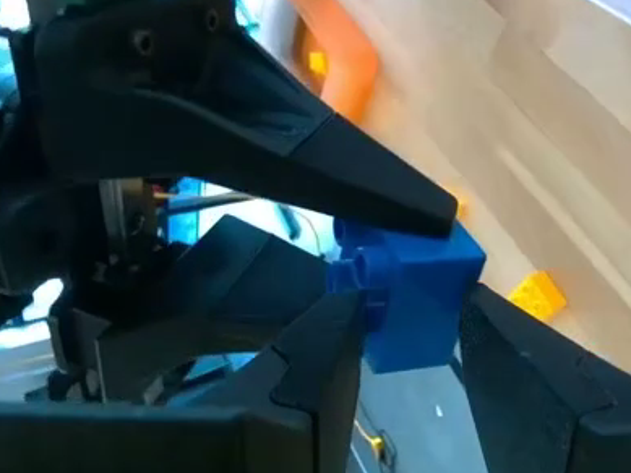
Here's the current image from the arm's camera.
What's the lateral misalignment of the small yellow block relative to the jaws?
About 0.129 m to the right.
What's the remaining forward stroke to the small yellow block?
Something like 0.277 m.
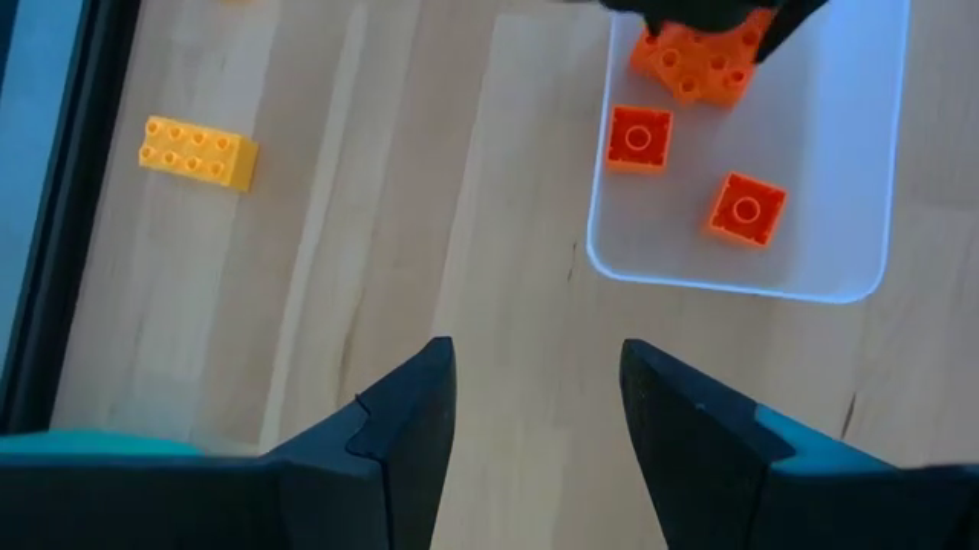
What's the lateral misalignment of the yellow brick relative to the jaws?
About 0.194 m to the left.
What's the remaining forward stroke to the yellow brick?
Something like 0.213 m.
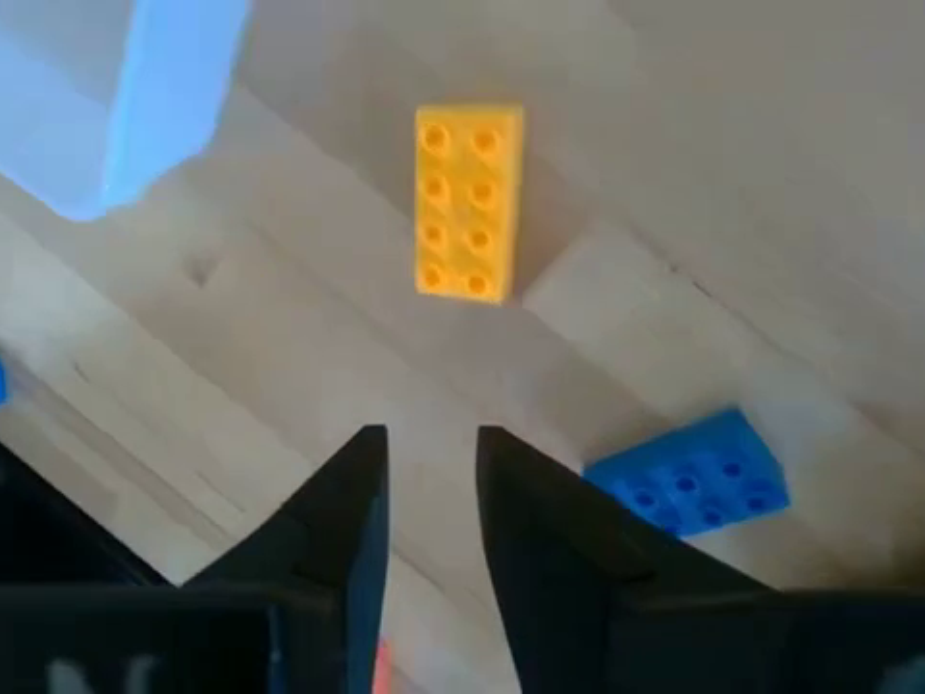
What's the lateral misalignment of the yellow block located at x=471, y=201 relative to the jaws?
About 0.018 m to the right.
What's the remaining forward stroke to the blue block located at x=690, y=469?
Something like 0.106 m.
